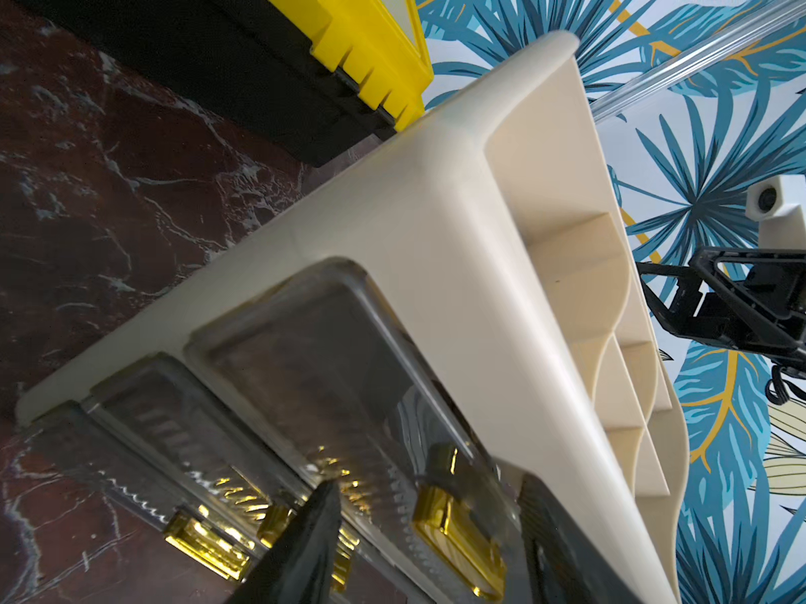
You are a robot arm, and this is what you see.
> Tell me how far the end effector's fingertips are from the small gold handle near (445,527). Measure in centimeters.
1.2cm
